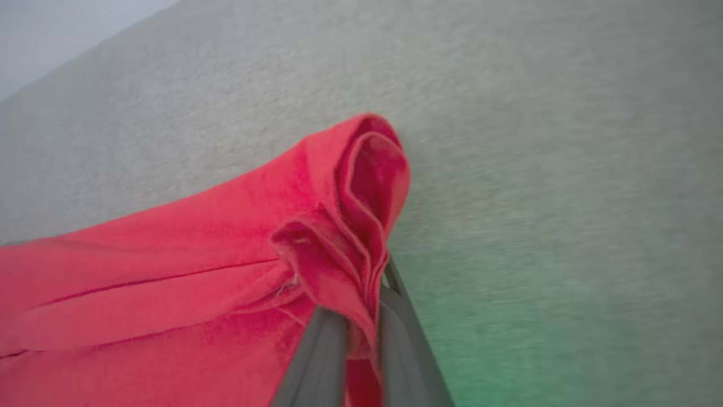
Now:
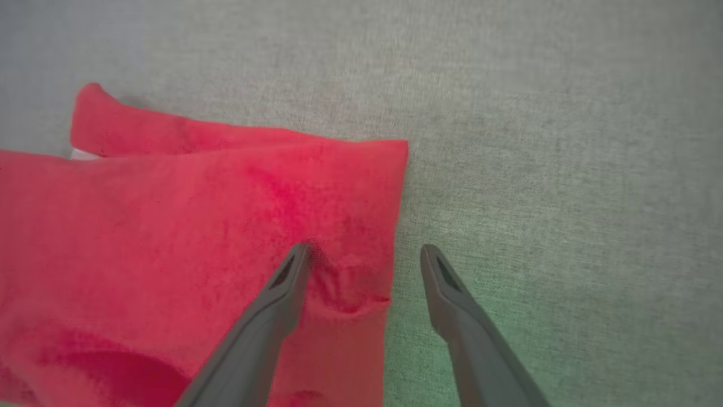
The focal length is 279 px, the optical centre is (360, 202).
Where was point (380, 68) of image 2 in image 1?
[149, 137]
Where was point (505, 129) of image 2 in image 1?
[235, 149]
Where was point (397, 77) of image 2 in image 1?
[160, 139]
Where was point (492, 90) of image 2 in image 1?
[224, 121]
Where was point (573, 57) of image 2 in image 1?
[283, 69]
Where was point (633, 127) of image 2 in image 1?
[332, 106]
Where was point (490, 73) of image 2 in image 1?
[223, 109]
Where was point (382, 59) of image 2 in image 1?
[150, 129]
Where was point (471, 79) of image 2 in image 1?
[210, 119]
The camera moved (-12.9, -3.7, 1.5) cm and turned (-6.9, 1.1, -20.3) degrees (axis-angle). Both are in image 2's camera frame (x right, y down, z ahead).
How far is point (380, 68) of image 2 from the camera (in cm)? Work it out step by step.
Match in image 1: (149, 137)
Lens distortion: small
With the camera's turn undone = (149, 137) rotated by (6.9, -1.1, 20.3) degrees = (173, 24)
Parallax in x = 173 − 380 = -207 px
Pixels from centre = 173 − 360 = -187 px
Depth = (focal length × move right − pixels from centre × move ahead) / parallax = (279 × (-12.9) − (-187) × 1.5) / (-207) = (-3599.1 − (-280.5)) / (-207) = -3318.6 / (-207) = 16.0 cm
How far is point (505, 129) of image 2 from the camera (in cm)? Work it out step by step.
Match in image 1: (235, 149)
Lens distortion: small
With the camera's turn undone = (235, 149) rotated by (6.9, -1.1, 20.3) degrees = (257, 70)
Parallax in x = 257 − 505 = -248 px
Pixels from centre = 257 − 360 = -103 px
Depth = (focal length × move right − pixels from centre × move ahead) / parallax = (279 × (-12.9) − (-103) × 1.5) / (-248) = (-3599.1 − (-154.5)) / (-248) = -3444.6 / (-248) = 13.9 cm
